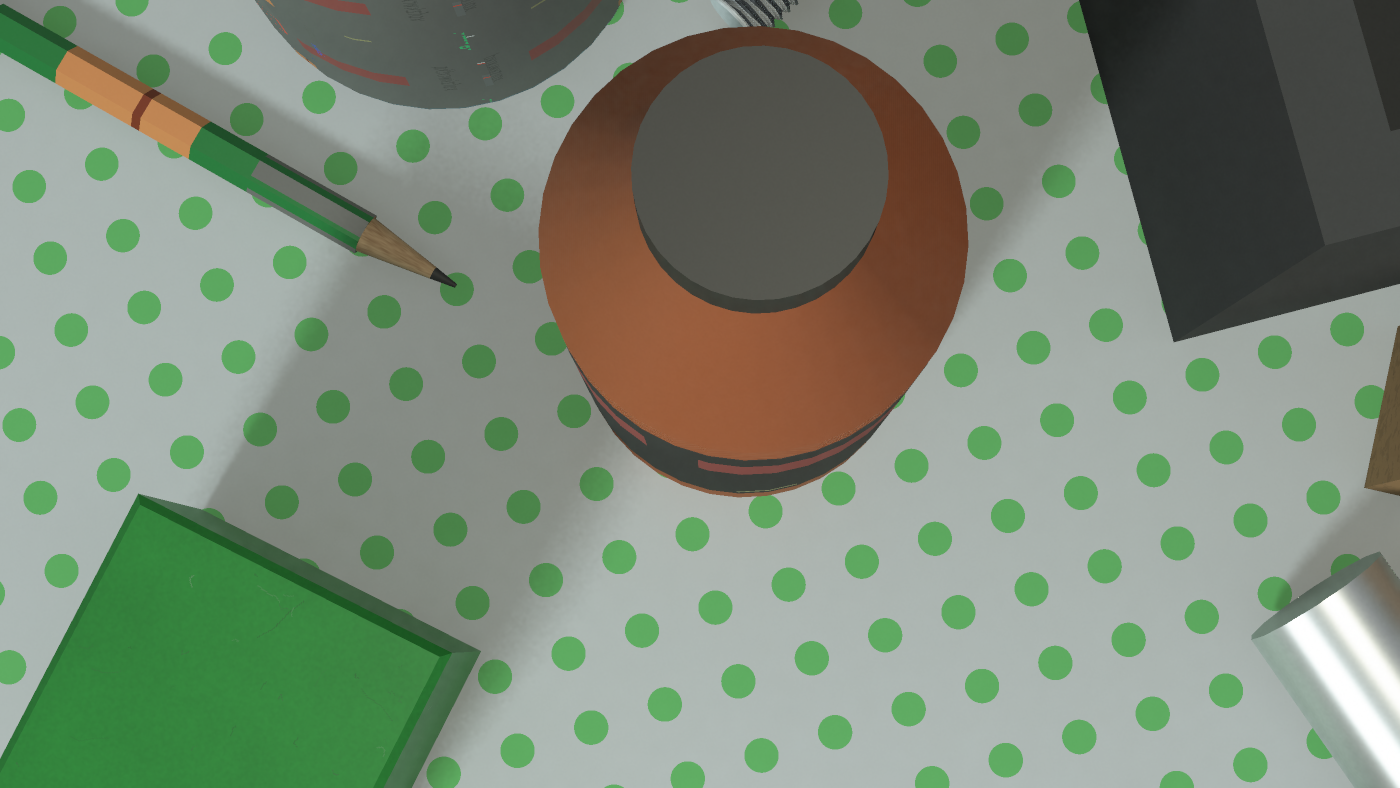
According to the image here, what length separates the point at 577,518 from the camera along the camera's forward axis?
1.575ft

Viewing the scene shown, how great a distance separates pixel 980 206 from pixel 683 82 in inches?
6.99

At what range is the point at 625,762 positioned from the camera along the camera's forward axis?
18.75 inches

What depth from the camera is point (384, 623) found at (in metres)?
0.424

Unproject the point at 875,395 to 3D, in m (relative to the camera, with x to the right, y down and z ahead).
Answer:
(0.023, 0.000, 0.359)

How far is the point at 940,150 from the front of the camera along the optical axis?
0.363 meters

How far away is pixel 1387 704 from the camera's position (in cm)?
45.0

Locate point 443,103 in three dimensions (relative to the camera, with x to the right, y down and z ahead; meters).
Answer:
(-0.045, -0.051, 0.478)

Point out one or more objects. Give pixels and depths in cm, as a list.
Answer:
- bottle [751,255]: 31.3 cm

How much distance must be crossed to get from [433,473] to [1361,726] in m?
0.166

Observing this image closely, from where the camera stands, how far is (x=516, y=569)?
47.9 centimetres

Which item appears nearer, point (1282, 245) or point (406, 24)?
point (1282, 245)

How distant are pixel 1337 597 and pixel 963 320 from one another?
0.082m

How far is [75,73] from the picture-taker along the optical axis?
1.576ft

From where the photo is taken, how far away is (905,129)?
1.165 ft

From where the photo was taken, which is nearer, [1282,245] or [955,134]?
[1282,245]

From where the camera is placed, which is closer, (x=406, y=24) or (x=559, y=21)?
(x=406, y=24)
